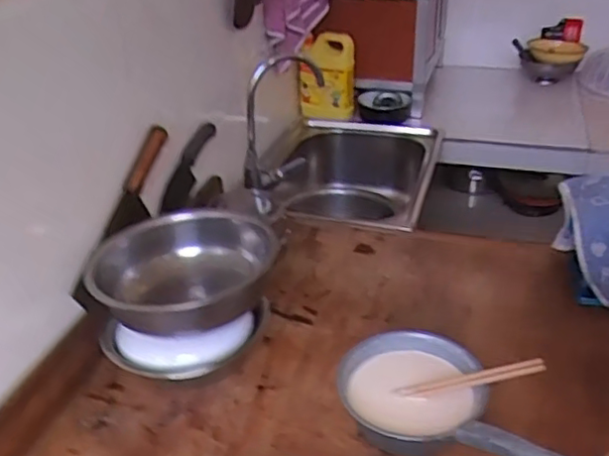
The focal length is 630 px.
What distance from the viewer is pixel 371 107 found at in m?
1.669

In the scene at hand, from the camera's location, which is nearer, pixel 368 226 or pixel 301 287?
pixel 301 287

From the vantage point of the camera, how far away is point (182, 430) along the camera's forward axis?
2.634 ft

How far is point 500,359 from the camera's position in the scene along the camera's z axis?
35.75 inches

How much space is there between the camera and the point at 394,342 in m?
0.833

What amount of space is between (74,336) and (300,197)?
2.532 feet

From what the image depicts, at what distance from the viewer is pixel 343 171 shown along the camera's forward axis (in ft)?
5.519

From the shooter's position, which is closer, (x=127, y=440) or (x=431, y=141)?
(x=127, y=440)

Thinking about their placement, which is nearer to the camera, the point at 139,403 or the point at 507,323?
the point at 139,403

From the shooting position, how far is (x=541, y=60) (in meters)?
1.861

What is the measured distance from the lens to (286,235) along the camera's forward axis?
3.686 feet

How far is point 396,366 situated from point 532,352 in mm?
236

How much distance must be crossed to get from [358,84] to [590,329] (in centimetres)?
94.4

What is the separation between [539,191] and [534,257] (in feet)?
2.571

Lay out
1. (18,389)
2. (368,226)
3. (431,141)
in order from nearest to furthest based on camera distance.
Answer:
(18,389) → (368,226) → (431,141)

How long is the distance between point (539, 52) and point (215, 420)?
152.6cm

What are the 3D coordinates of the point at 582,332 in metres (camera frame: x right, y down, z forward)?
(0.415, 0.156, 0.926)

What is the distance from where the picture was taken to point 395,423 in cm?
75.5

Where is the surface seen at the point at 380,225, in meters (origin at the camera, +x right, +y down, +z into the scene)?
(0.143, -0.005, 1.193)

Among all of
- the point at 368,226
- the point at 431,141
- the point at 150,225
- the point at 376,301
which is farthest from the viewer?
the point at 431,141

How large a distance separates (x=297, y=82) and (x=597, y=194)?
0.861 meters

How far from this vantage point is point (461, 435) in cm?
69.5

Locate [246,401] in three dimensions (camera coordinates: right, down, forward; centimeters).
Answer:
(-7.7, 23.1, 83.7)
